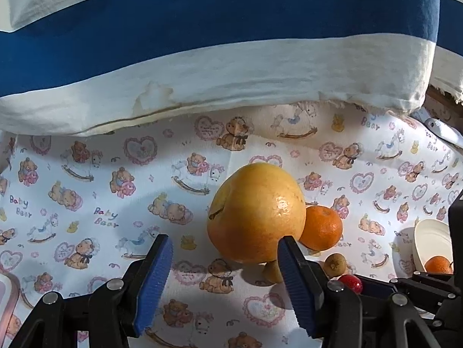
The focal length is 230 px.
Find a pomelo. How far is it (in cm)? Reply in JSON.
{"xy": [255, 212], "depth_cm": 16.1}
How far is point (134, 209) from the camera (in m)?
0.242
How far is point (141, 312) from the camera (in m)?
0.067
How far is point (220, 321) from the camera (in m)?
0.157
